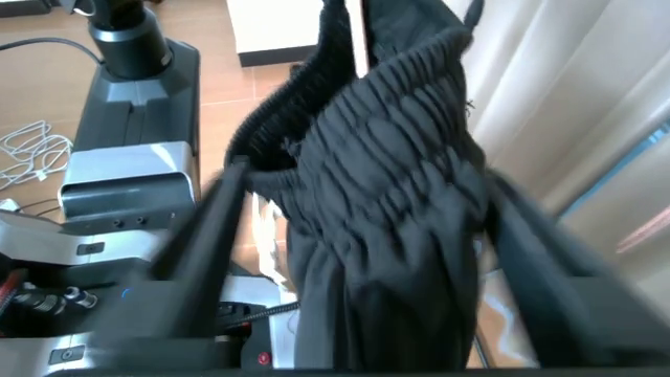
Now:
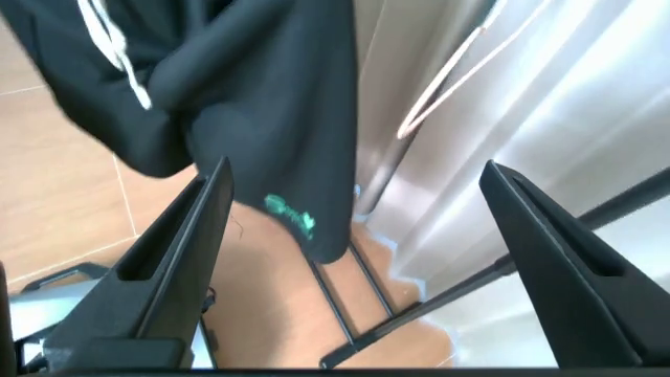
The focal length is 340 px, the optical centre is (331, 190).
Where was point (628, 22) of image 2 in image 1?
out of view
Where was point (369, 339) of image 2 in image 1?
out of view
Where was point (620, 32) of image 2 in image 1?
out of view
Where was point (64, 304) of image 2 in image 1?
hidden
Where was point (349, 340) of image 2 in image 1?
out of view
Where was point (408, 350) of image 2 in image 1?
out of view
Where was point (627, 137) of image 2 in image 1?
out of view
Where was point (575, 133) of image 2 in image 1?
out of view
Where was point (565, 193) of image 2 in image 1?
out of view
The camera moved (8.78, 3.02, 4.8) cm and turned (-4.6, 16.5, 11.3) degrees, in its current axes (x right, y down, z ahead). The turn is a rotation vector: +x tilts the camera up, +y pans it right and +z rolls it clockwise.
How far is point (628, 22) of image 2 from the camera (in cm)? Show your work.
Match in image 1: out of view, so can't triangulate
Depth by eye ≈ 40.2 cm
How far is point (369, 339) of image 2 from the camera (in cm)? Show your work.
Match in image 1: out of view, so can't triangulate
Depth by eye ≈ 111.4 cm
